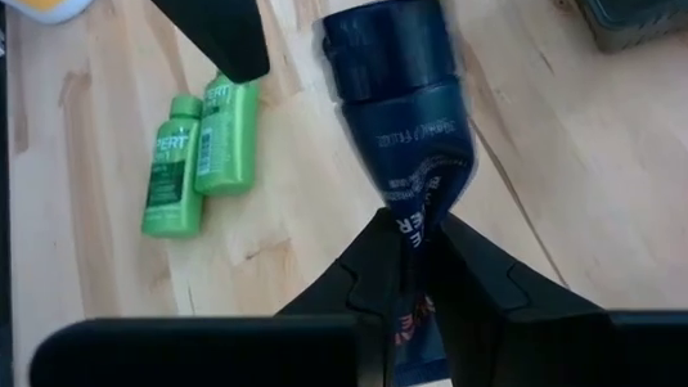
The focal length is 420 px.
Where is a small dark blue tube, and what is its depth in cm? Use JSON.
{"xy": [387, 43], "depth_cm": 8.0}
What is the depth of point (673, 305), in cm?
19.3
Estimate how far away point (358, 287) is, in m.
0.067
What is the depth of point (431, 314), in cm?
9.9
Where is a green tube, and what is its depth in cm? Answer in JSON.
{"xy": [172, 212], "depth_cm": 26.3}
